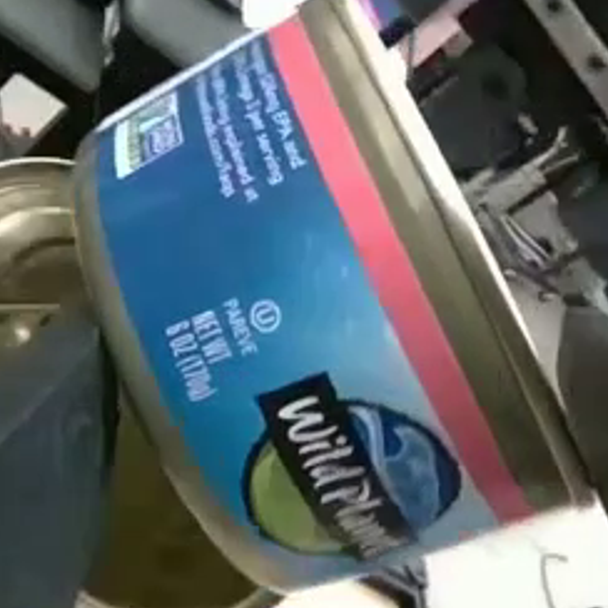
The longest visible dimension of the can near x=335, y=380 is 2.7in.
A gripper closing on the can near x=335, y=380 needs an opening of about 1.7in.
